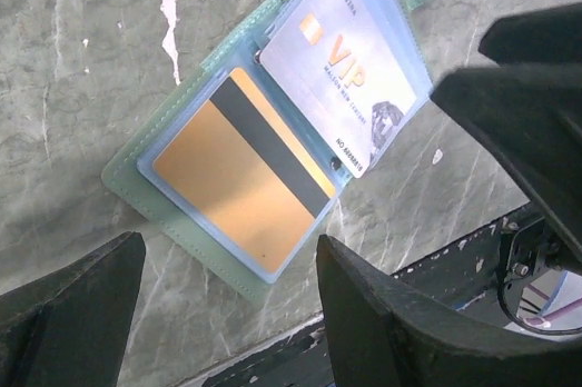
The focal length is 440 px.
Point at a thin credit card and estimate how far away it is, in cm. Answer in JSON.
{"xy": [236, 162], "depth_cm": 19.1}
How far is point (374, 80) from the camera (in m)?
0.22
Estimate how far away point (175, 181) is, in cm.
18.0
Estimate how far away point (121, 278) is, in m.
0.13
